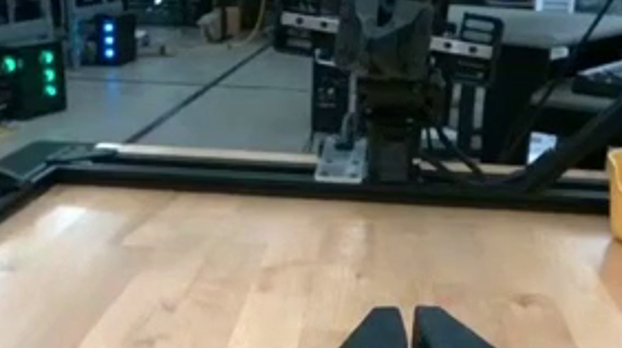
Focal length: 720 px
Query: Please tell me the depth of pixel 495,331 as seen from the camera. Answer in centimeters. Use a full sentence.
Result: The photo places pixel 495,331 at a depth of 49.0 cm.
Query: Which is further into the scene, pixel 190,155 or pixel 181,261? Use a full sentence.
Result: In terms of distance to the camera, between pixel 190,155 and pixel 181,261 the larger belongs to pixel 190,155.
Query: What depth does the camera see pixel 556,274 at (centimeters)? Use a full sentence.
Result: Pixel 556,274 lies at roughly 58.5 cm from the camera.
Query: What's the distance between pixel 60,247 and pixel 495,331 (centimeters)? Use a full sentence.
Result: The straight-line distance between pixel 60,247 and pixel 495,331 is 37.1 cm.
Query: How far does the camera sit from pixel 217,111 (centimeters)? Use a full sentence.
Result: Pixel 217,111 has a depth from the camera of 500.1 cm.
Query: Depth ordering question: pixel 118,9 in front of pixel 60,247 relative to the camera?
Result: No
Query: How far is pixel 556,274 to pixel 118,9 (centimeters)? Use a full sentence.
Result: Pixel 118,9 lies at a distance from pixel 556,274 of about 591.4 cm.
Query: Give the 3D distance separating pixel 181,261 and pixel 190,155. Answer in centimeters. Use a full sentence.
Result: In the real scene, pixel 181,261 and pixel 190,155 are separated by 28.7 cm, point to point.
